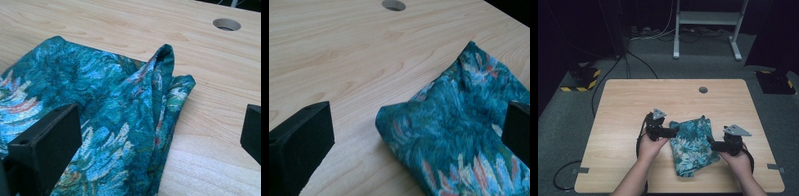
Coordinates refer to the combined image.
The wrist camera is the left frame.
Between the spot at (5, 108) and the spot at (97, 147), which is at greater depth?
the spot at (5, 108)
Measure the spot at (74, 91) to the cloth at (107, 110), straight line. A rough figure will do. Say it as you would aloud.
forty-five millimetres
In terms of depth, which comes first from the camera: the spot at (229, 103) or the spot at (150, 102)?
the spot at (150, 102)
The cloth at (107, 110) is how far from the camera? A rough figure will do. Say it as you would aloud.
one hundred sixty-three millimetres
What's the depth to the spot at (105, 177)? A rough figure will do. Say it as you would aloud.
one hundred twenty-two millimetres
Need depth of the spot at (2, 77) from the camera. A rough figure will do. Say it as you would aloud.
one hundred ninety-six millimetres
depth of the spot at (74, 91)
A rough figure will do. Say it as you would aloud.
one hundred eighty-five millimetres
